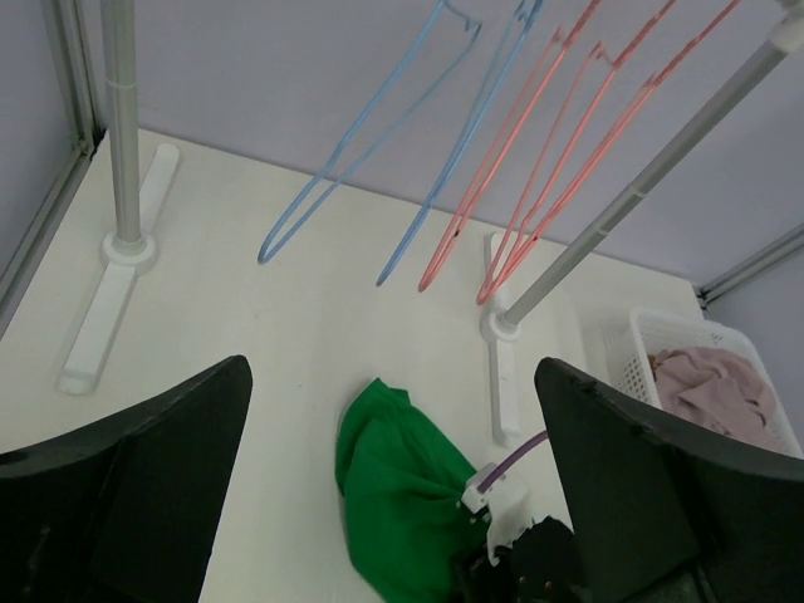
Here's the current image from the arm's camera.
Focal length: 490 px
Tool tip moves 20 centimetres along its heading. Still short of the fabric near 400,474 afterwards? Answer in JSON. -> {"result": false}
